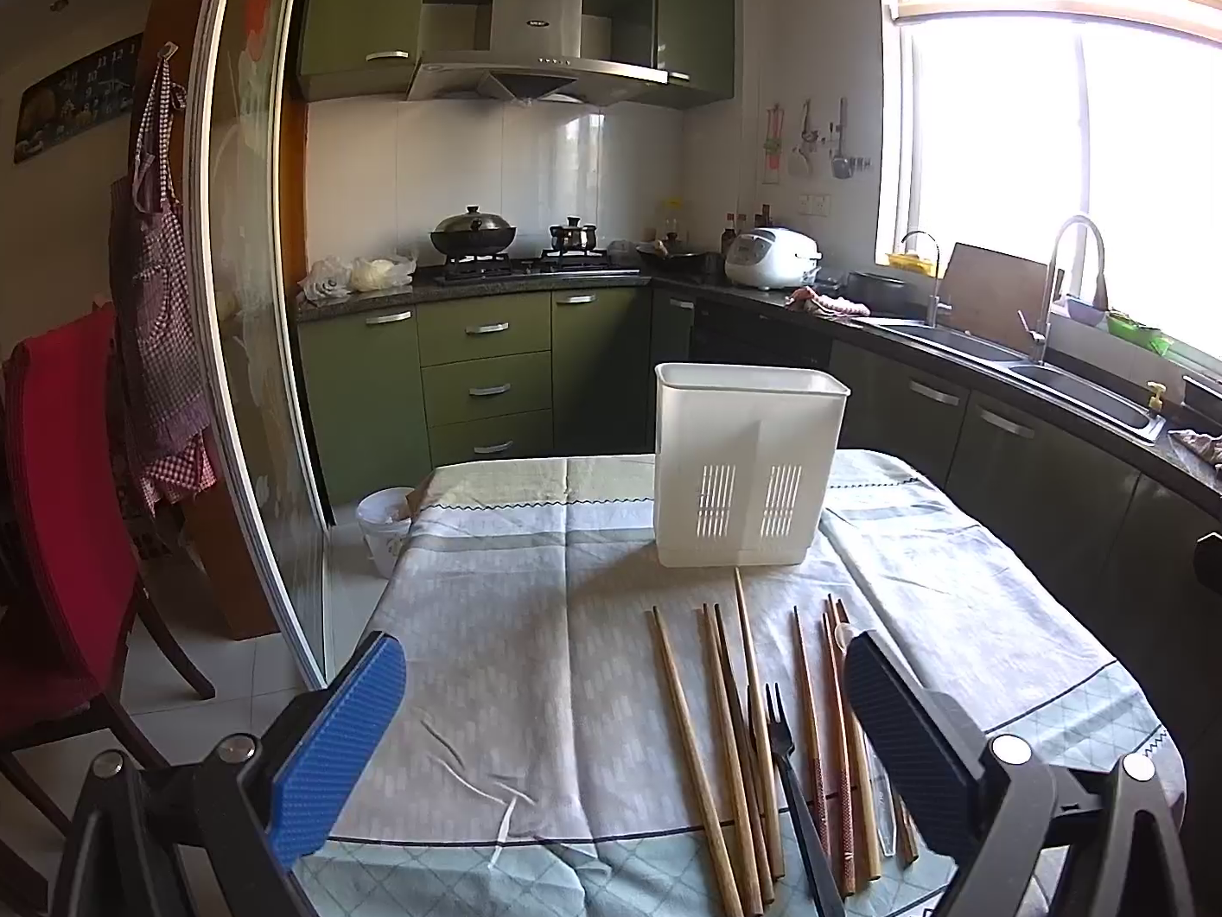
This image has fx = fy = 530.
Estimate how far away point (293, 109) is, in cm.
124.4
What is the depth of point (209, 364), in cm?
62.2
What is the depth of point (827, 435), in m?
0.383
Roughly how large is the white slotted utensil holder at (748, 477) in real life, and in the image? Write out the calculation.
True size: about 16.6 cm
Opposite edges: (748, 565), (752, 365)
Apparent size = sqrt((752 - 748)^2 + (565 - 365)^2) = 200 px
